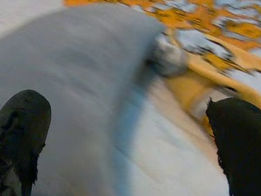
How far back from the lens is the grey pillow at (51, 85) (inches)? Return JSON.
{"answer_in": 7.9}
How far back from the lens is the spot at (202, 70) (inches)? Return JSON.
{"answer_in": 14.5}
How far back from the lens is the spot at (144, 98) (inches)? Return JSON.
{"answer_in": 16.5}
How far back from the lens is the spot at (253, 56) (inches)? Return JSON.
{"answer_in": 19.1}
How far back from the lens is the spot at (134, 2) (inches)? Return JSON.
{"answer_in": 34.3}
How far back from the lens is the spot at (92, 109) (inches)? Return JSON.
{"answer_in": 7.9}
